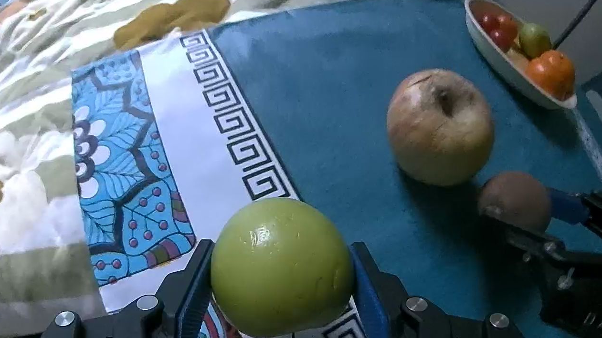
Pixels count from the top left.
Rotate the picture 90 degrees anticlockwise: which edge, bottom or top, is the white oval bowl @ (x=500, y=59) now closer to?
Top.

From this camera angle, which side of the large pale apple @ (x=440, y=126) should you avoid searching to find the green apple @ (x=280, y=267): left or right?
Right.

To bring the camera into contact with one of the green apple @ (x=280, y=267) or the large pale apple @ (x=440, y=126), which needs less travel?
The green apple.

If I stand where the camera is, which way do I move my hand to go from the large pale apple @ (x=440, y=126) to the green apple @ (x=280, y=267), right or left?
Left.

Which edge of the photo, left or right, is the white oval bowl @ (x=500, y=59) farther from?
Left.

